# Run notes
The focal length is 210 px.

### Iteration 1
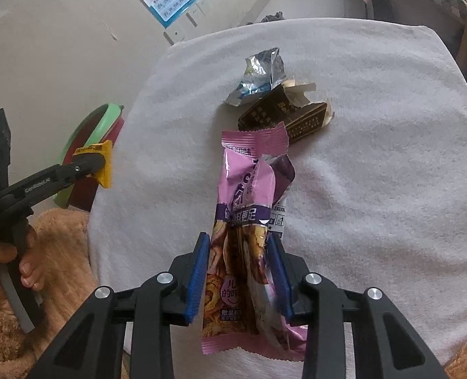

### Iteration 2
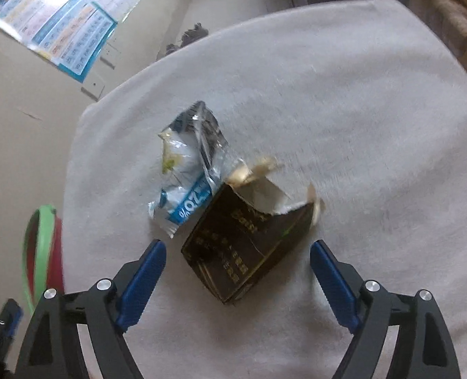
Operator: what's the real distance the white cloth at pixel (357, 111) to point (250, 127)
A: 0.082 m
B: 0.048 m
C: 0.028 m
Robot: A
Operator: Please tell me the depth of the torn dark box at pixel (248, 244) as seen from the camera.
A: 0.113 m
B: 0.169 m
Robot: A
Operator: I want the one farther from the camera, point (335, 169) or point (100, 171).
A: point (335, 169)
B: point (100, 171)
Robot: B
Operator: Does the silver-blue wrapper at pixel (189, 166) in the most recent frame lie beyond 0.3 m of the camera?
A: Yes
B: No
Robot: B
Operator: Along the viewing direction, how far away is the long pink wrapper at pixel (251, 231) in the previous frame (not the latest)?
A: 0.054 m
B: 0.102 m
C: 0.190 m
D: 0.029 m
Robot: B
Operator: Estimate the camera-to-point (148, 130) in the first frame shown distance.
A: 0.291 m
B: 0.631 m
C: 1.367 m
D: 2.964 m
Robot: A
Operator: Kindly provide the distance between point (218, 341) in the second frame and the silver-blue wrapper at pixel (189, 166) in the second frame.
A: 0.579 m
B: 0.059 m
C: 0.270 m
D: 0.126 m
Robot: D
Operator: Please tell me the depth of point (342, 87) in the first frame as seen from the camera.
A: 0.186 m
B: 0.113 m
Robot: A
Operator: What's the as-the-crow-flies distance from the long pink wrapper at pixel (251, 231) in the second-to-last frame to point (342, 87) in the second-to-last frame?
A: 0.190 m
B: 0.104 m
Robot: A
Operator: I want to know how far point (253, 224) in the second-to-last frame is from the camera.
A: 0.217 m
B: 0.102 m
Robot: B
